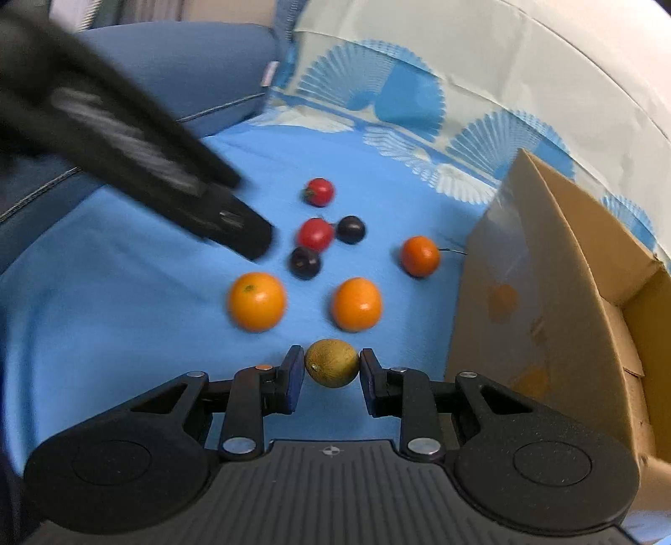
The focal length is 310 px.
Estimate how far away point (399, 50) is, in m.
0.44
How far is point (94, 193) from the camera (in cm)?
25.3
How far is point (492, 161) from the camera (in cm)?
49.0
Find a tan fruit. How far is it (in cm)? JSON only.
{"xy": [332, 364], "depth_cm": 13.7}
